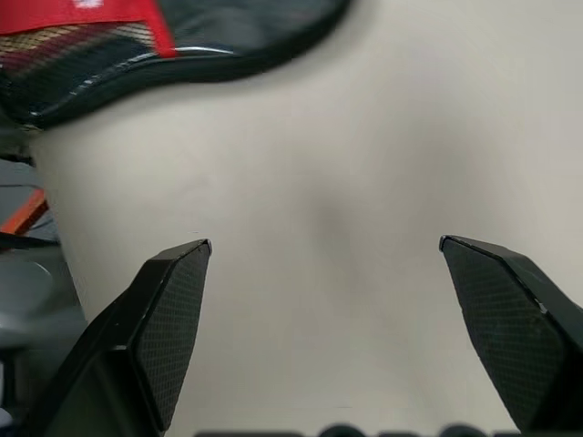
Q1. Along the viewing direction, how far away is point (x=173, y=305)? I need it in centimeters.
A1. about 7.4cm

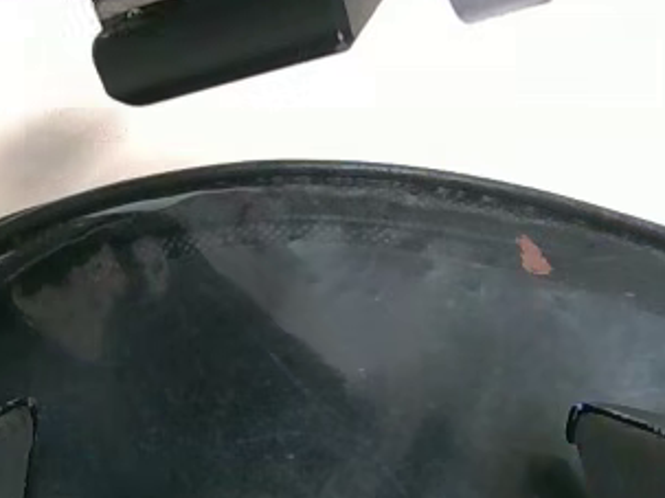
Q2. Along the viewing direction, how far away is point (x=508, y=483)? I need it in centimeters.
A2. about 10.6cm

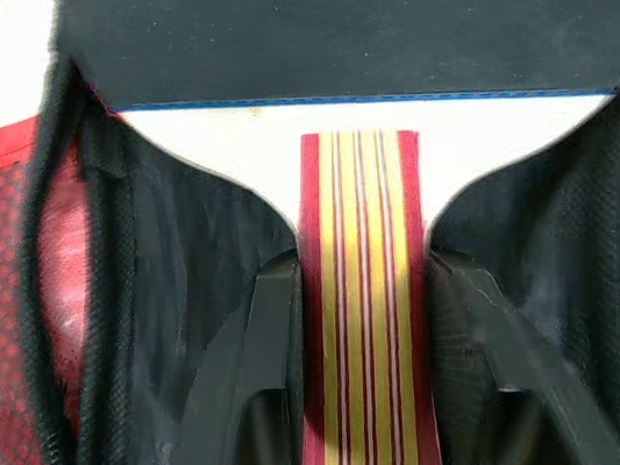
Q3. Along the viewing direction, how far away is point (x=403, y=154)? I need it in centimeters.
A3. about 9.4cm

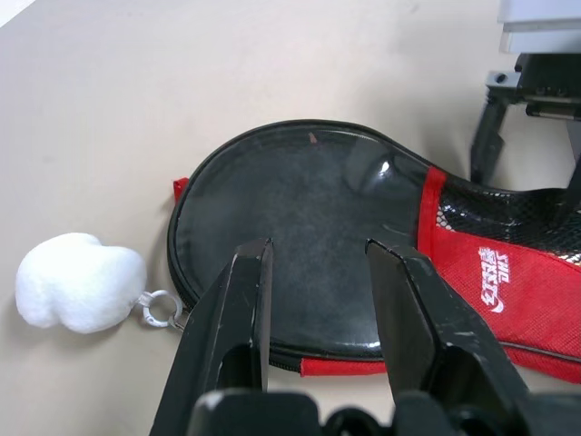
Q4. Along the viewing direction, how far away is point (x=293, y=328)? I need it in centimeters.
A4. about 18.5cm

